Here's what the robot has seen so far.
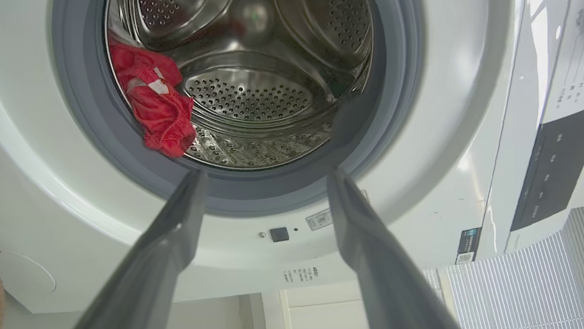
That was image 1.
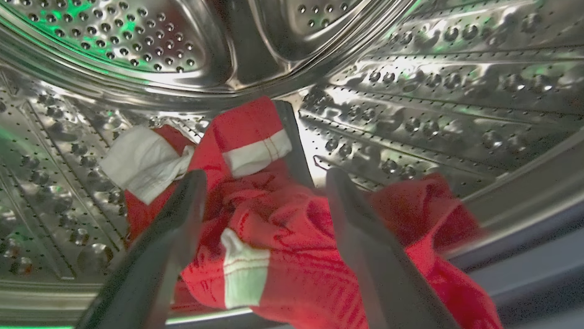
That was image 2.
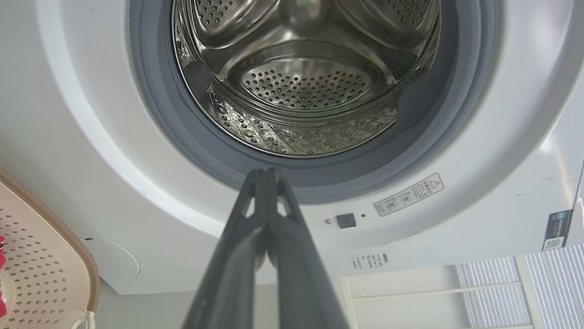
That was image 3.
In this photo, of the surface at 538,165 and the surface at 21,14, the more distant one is the surface at 538,165.
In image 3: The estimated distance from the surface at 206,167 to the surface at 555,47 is 36.7 cm.
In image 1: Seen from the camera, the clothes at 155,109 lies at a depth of 38.1 cm.
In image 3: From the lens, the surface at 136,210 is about 40.9 cm away.
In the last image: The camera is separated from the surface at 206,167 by 37.9 cm.
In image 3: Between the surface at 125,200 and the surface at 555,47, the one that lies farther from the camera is the surface at 125,200.
